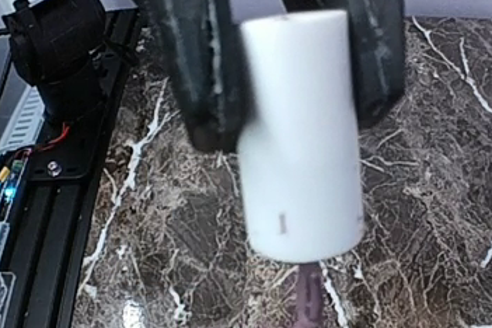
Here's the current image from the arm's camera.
The true width of the white cap at (300, 166) is 15 millimetres.
Judging from the image, the white cap at (300, 166) is about 30 millimetres long.
